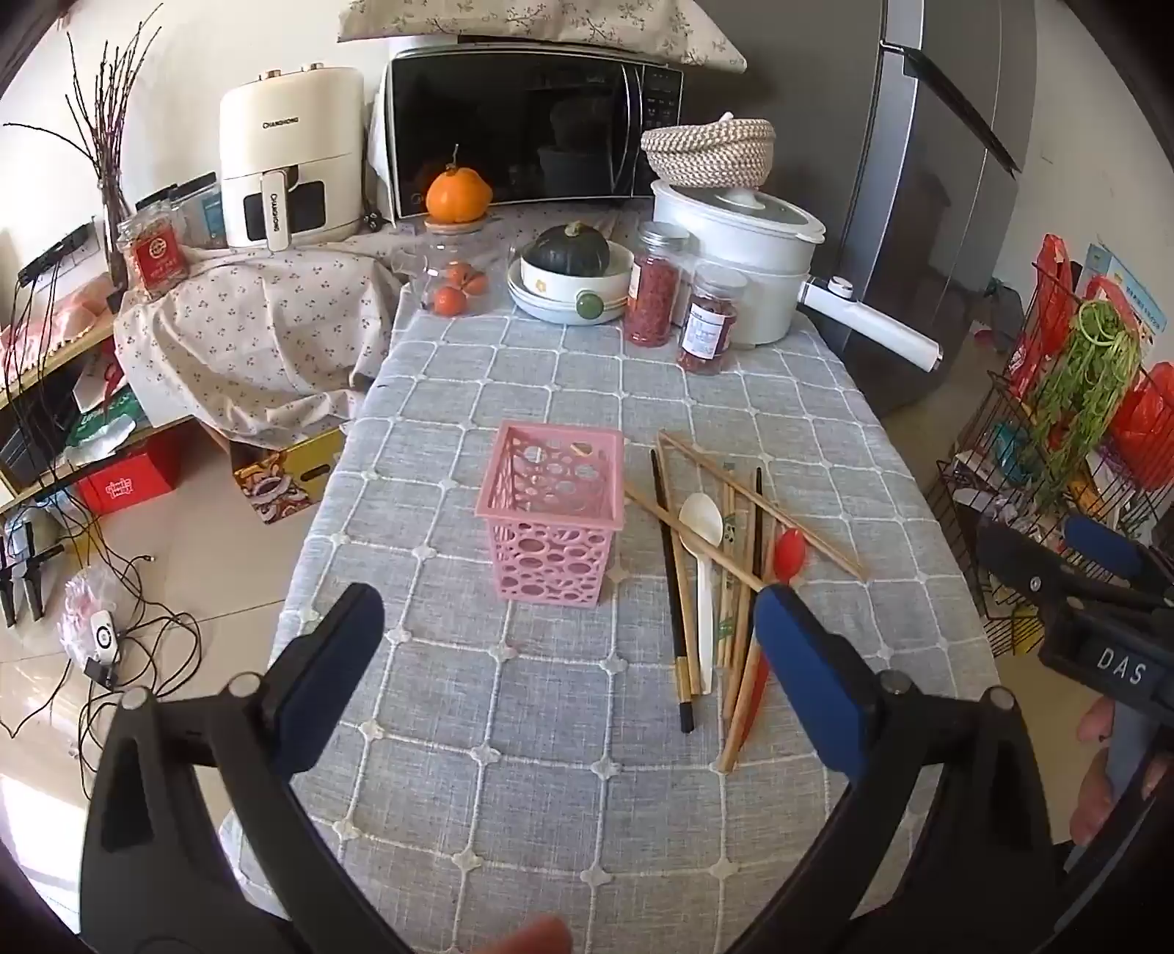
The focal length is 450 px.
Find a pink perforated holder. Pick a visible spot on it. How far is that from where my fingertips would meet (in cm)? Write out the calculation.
Where the fingertips would meet: pixel (566, 579), depth ≈ 13.1 cm
Pink perforated holder: pixel (552, 488), depth ≈ 28.8 cm
Forward = object depth − fingertip depth = 28.8 − 13.1 = 15.7 cm
Right of the fingertips ≈ -0.9 cm
Down from the fingertips ≈ -1.8 cm
Total distance = √(forward² + right² + down²) = √(15.7² + (-0.9)² + (-1.8)²) = 15.8 cm
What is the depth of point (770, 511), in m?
0.356
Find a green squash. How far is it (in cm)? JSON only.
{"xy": [577, 249], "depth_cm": 51.1}
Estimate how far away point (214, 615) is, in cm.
54.2
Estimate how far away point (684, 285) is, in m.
0.494
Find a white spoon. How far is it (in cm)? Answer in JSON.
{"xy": [698, 511], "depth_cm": 34.6}
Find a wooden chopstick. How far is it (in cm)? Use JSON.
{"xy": [703, 461], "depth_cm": 39.4}
